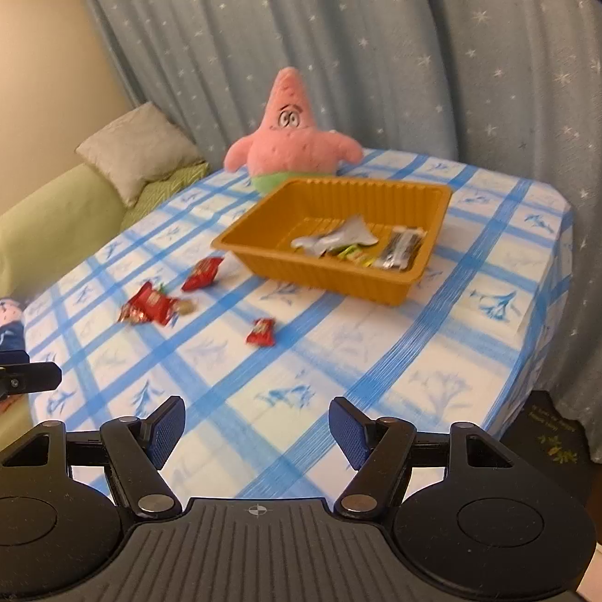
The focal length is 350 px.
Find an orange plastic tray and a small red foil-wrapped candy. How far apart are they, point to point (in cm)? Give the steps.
Orange plastic tray: at (303, 208), depth: about 55.1 cm
Small red foil-wrapped candy: at (261, 335), depth: about 38.6 cm
Gap across the image: about 21.5 cm
Depth gap = 55.1 - 38.6 = 16.5 cm
Total distance = sqrt(gap across the image^2 + depth gap^2) = sqrt(21.5^2 + 16.5^2) = 27.1 cm
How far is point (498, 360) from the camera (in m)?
0.27
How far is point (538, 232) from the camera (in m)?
0.37
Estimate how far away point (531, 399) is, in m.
0.85
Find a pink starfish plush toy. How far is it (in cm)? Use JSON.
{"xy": [287, 147], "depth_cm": 53.2}
